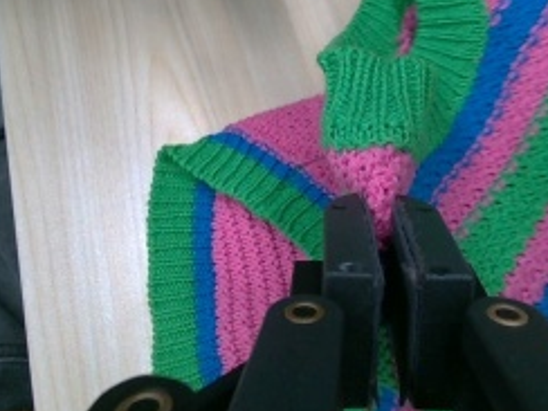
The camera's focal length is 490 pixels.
> The hat at (481,153) vs the surface at (466,335): is the first one farther from the camera? Answer yes or no.
yes
> Camera distance of the surface at (144,156)?
The distance from the camera to the surface at (144,156) is 20.2 centimeters.
> Roughly how much farther back than the surface at (427,364) is the surface at (524,205)?
The surface at (524,205) is farther from the camera than the surface at (427,364) by 7.2 centimeters.
